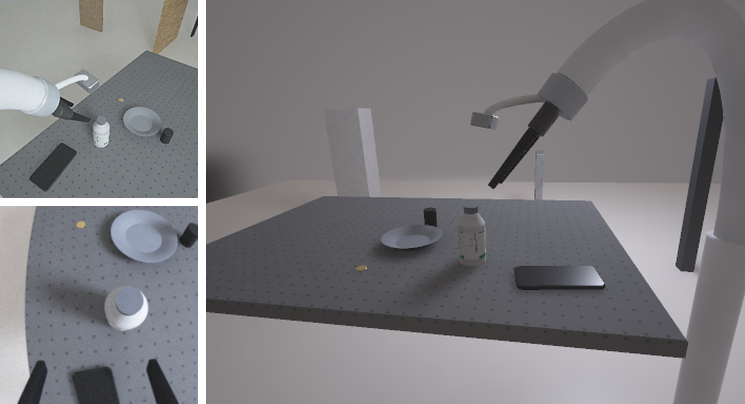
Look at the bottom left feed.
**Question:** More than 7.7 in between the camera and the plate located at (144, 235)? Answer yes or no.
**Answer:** yes

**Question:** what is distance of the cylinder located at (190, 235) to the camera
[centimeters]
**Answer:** 25.0 cm

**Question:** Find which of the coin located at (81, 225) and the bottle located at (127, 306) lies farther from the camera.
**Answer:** the coin

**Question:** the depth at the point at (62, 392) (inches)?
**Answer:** 10.0 in

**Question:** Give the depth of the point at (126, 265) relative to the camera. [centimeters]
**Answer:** 29.4 cm

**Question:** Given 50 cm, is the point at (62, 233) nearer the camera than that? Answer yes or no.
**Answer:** yes

